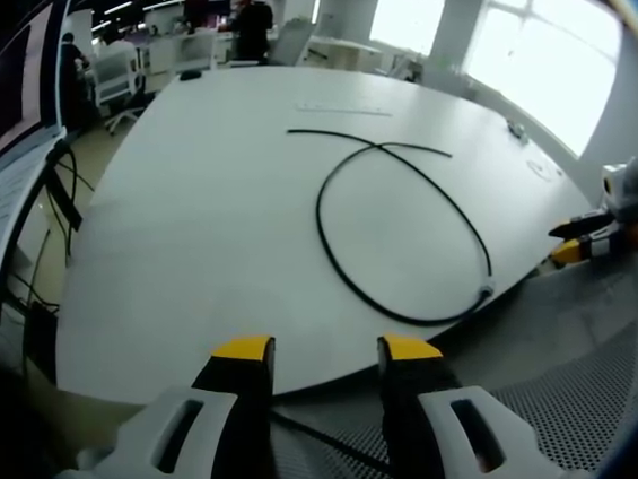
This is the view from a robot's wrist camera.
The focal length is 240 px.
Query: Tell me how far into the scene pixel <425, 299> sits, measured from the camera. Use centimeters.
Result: 25.9 centimeters
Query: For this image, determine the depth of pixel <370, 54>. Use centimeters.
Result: 260.5 centimeters
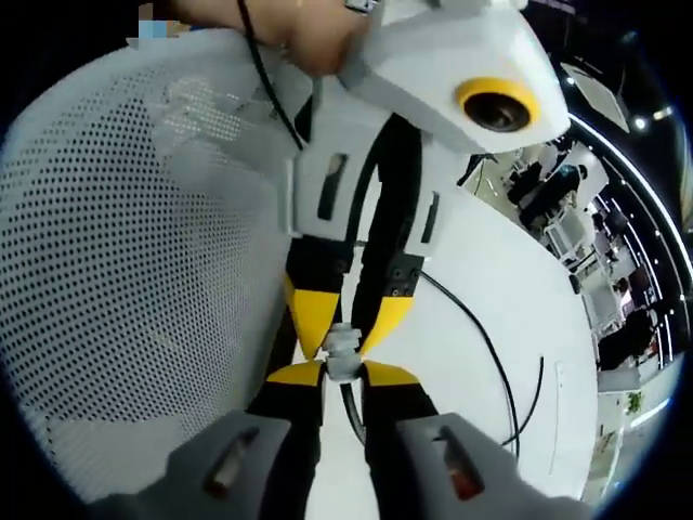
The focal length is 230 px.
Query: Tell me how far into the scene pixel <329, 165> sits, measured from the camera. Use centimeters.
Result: 7.5 centimeters
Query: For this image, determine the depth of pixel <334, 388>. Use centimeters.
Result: 19.2 centimeters
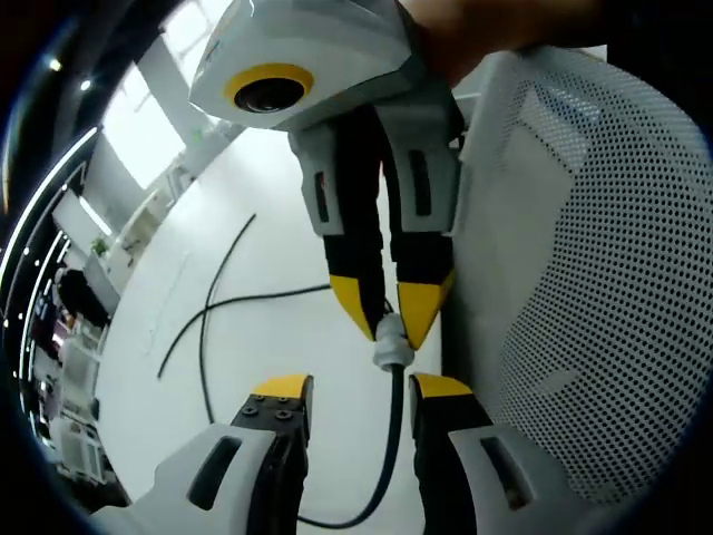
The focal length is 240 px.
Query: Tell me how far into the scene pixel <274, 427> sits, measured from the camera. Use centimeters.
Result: 6.2 centimeters
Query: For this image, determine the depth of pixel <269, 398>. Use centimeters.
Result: 7.9 centimeters
